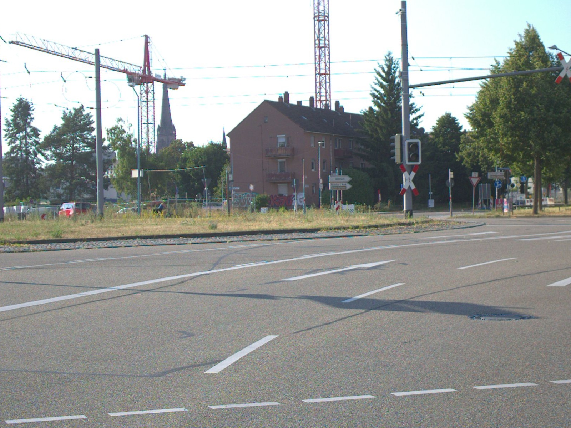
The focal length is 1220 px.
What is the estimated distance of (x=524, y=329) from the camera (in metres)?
13.3

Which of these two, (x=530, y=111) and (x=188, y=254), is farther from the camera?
(x=530, y=111)

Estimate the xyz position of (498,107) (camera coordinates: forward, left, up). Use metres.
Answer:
(78.78, -13.73, 6.80)

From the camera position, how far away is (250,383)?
31.9 feet

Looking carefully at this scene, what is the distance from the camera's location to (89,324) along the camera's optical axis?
558 inches

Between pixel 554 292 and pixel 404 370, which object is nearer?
pixel 404 370

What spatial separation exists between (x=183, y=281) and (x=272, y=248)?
8.87 m

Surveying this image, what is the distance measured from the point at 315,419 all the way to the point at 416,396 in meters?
1.25

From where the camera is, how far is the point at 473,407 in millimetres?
8673

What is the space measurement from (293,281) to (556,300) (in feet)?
16.1

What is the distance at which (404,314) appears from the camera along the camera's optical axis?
14.9 m

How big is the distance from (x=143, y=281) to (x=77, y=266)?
3.75 meters

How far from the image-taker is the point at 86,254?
27.1m

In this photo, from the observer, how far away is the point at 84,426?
7937 millimetres

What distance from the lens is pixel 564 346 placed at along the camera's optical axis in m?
11.9

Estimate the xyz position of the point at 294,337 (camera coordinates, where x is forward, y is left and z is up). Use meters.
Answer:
(12.78, -0.10, -1.28)

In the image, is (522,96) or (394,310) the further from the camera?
(522,96)

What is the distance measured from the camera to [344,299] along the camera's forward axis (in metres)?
17.0

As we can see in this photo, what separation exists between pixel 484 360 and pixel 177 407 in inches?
137

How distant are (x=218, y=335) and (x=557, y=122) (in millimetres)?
66125

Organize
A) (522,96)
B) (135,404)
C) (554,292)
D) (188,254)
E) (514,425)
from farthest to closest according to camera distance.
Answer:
(522,96), (188,254), (554,292), (135,404), (514,425)

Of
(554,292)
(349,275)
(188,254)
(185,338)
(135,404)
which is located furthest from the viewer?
(188,254)

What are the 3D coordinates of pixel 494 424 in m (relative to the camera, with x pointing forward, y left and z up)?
(8.00, -1.37, -1.37)
